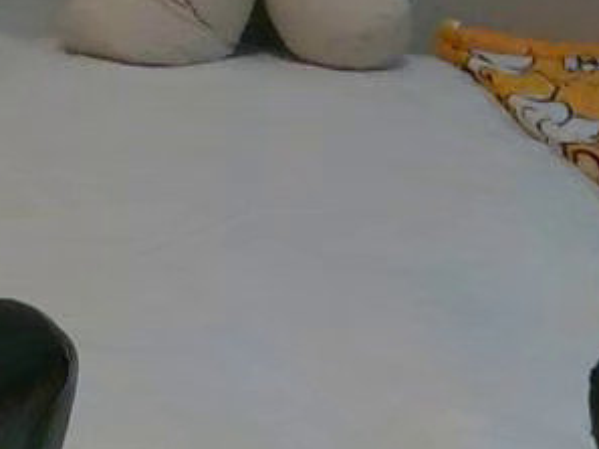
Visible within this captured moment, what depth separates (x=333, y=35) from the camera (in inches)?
42.22

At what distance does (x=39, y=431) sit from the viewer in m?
0.087

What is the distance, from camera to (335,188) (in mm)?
705

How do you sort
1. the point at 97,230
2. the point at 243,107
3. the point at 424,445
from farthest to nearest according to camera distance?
the point at 243,107 → the point at 97,230 → the point at 424,445

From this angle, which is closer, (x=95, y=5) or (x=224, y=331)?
(x=224, y=331)

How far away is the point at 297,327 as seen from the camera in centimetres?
48.0

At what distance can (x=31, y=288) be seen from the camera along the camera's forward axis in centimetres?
49.7

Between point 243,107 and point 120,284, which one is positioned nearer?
point 120,284

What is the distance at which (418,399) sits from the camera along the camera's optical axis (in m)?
0.422

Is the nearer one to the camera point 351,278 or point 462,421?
point 462,421

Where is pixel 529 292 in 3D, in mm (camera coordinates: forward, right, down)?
(548, 152, 46)

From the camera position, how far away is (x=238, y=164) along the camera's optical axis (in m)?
0.738

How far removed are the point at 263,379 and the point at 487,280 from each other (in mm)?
202

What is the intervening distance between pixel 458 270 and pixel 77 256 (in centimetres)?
25.8

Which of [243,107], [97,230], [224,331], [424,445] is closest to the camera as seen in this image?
[424,445]

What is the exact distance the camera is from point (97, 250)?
55.3 cm

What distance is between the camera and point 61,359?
0.309 ft

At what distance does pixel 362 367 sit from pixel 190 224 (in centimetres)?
21.2

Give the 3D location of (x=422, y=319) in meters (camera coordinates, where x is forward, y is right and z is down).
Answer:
(0.504, 0.075, 0.059)

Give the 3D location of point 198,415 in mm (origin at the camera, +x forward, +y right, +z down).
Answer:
(392, -49, 93)

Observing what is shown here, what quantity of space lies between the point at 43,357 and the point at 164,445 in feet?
0.964

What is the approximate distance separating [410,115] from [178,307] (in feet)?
1.641

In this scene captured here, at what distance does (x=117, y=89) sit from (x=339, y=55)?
0.304m
